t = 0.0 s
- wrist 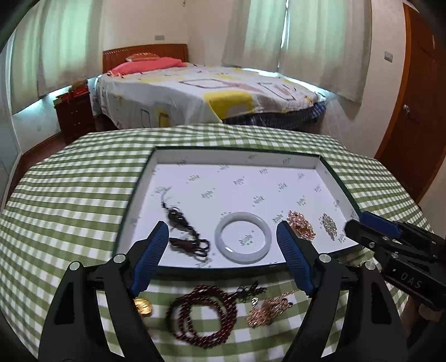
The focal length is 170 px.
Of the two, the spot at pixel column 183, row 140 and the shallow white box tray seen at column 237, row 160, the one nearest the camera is the shallow white box tray seen at column 237, row 160.
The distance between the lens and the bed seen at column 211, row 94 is 49.1 cm.
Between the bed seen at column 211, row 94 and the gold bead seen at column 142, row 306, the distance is 54.0 cm.
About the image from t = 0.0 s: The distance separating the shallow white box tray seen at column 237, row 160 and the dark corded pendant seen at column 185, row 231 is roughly 16.4 cm.
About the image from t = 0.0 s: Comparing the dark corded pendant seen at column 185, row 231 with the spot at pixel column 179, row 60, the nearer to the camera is the dark corded pendant seen at column 185, row 231.
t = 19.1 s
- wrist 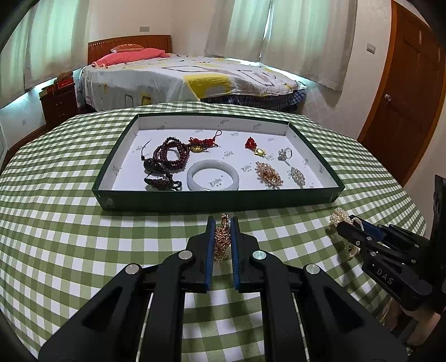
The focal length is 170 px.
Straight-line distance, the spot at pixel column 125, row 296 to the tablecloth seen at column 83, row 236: 15.2 cm.
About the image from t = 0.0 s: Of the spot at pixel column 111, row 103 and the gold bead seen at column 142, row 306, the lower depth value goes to the gold bead seen at column 142, row 306.
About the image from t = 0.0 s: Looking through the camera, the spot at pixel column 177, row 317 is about 12.0 cm away.
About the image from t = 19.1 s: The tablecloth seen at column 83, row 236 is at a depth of 13.6 cm.
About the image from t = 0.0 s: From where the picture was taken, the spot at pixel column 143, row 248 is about 8.1 cm away.
